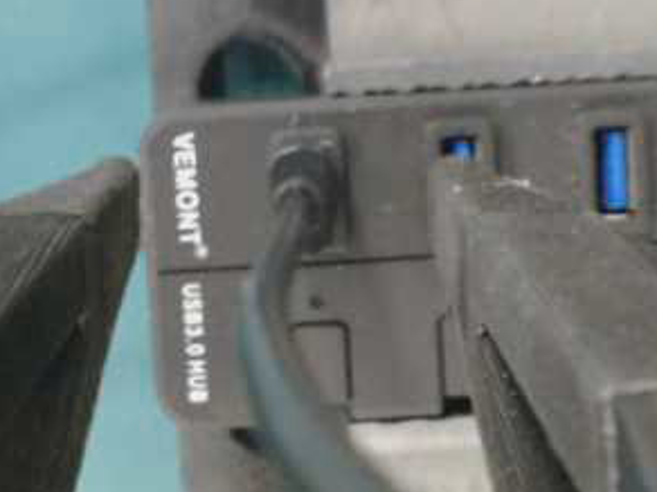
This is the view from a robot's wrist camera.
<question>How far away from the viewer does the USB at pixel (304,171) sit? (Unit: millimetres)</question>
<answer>about 193 millimeters</answer>
